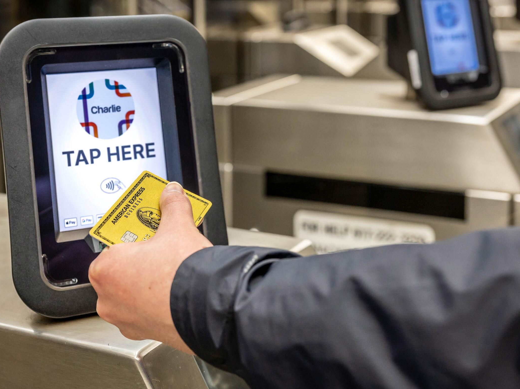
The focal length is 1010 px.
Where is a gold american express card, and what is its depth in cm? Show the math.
Location: (141, 212)
Opposite edges: (89, 232), (192, 193)
Span in pixels = sqrt((192 - 89)^2 + (232 - 193)^2) = 110 px
Actual span ≈ 8.5 cm
Depth = focal length * actual span / span in pixels = 1010 * 8.5 / 110 = 78.0 cm
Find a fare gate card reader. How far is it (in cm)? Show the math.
Location: (96, 139)
Opposite edges: (29, 306), (148, 15)
Span in pixels = sqrt((148 - 29)^2 + (306 - 15)^2) = 314 px
Actual span ≈ 25.5 cm
Depth = focal length * actual span / span in pixels = 1010 * 25.5 / 314 = 82.0 cm
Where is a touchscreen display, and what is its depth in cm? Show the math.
Location: (100, 139)
Opposite edges: (63, 240), (123, 70)
Span in pixels = sqrt((123 - 63)^2 + (240 - 70)^2) = 180 px
Actual span ≈ 14.7 cm
Depth = focal length * actual span / span in pixels = 1010 * 14.7 / 180 = 82.5 cm
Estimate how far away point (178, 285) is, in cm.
69.8
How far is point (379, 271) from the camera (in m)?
0.661
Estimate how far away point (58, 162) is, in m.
0.813
